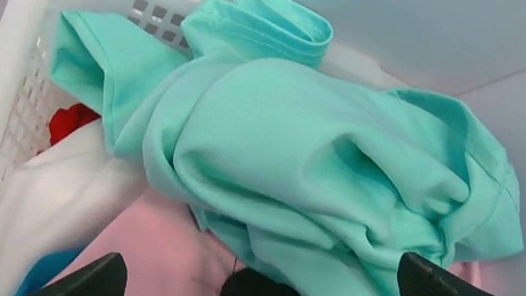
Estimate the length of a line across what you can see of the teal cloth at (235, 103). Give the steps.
Actual size ≈ 22.8 cm
Edges: (106, 15), (467, 260)
Size in the image = √((467 - 106)² + (260 - 15)²) = 436 px
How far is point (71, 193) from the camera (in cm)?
22.2
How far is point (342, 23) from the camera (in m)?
0.269
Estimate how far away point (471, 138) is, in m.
0.241
